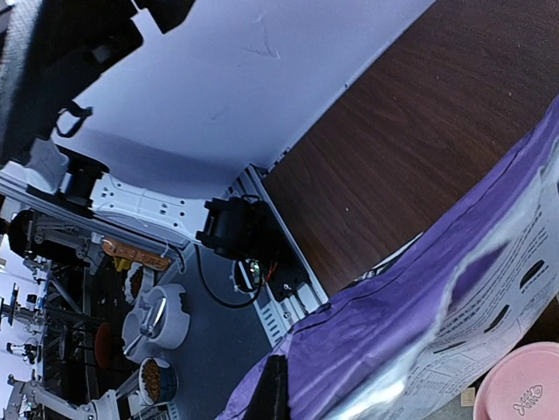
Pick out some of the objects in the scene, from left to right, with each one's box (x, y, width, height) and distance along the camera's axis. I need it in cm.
1. white bowl: [121, 308, 41, 56]; 61.1 cm
2. metal scoop: [123, 297, 44, 59]; 61.6 cm
3. white bowl: [142, 284, 48, 65]; 58.6 cm

